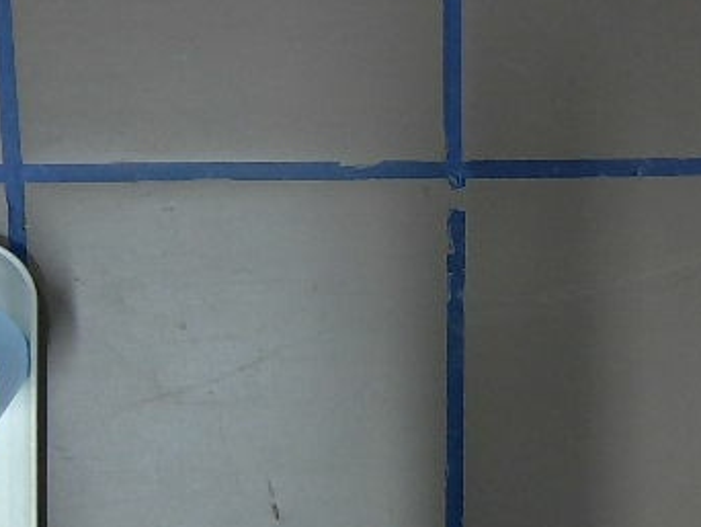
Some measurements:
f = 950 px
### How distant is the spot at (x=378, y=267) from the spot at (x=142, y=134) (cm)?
14.8 cm.

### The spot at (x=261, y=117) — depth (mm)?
517 mm.

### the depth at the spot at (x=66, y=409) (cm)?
53.8 cm.

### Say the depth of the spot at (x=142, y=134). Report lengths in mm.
518 mm.

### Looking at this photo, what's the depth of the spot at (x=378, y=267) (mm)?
529 mm.

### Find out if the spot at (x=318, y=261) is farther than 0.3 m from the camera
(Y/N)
Y.

